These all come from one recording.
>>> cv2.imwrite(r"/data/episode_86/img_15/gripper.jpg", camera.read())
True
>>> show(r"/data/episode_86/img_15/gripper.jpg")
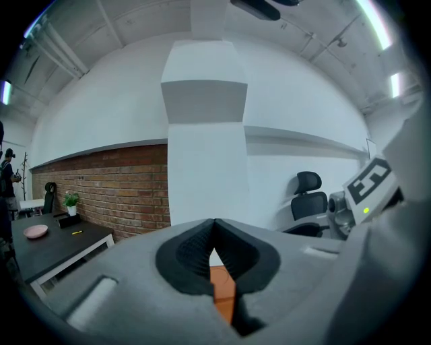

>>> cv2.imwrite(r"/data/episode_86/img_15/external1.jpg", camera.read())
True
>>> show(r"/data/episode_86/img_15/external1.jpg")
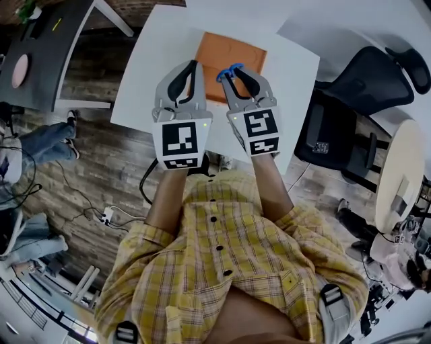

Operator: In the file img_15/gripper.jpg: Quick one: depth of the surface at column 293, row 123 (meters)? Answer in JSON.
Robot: {"result_m": 0.595}
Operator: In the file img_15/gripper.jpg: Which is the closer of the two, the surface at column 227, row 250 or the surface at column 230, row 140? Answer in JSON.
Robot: {"result": "surface at column 227, row 250"}
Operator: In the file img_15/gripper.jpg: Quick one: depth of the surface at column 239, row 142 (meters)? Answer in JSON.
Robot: {"result_m": 0.520}
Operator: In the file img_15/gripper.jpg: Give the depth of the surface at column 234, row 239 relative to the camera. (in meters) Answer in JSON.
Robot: {"result_m": 0.068}
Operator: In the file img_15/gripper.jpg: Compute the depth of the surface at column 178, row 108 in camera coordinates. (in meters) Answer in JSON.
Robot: {"result_m": 0.447}
